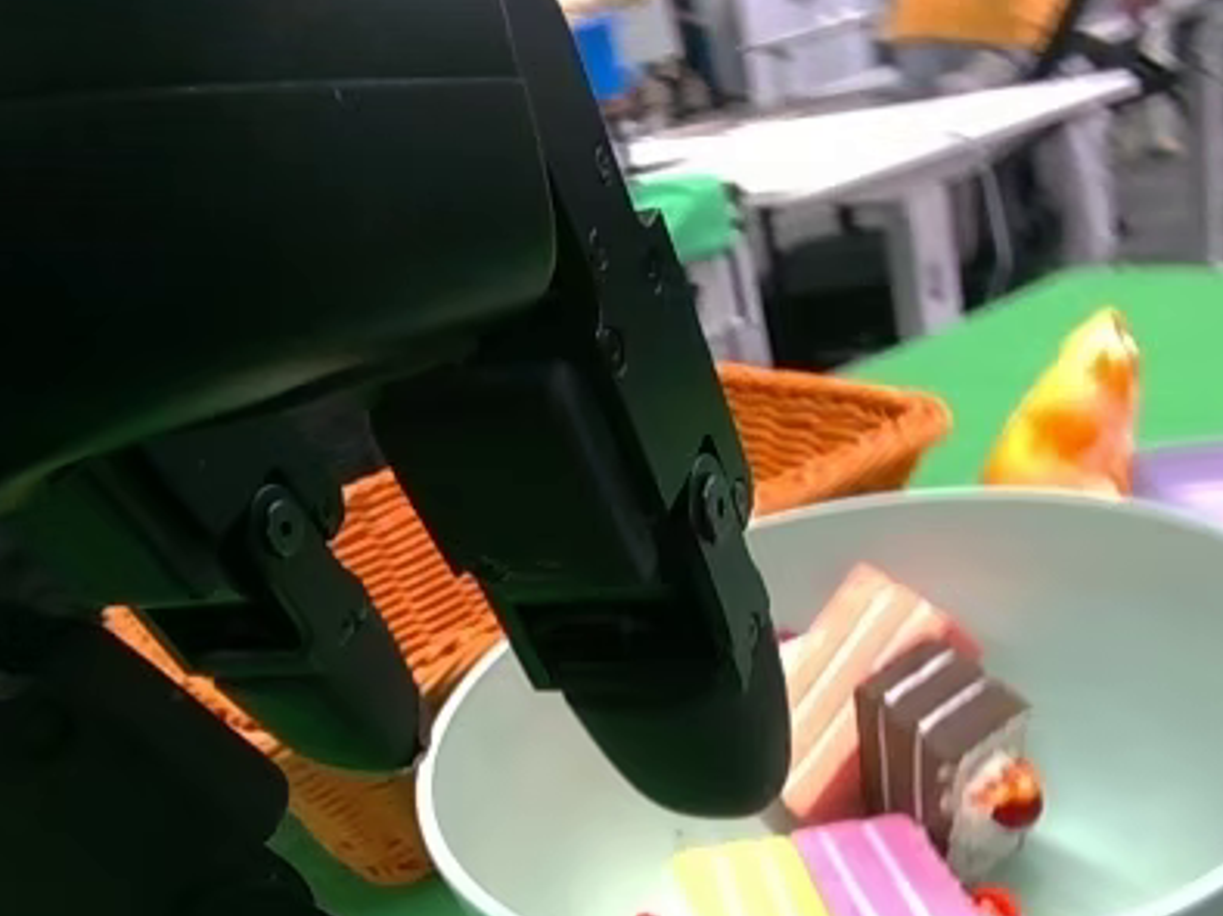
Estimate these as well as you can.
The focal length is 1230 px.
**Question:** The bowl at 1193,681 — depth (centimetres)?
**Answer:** 29.4

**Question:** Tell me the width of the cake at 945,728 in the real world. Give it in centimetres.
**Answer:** 5.1

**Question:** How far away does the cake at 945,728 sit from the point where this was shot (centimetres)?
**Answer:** 28.5

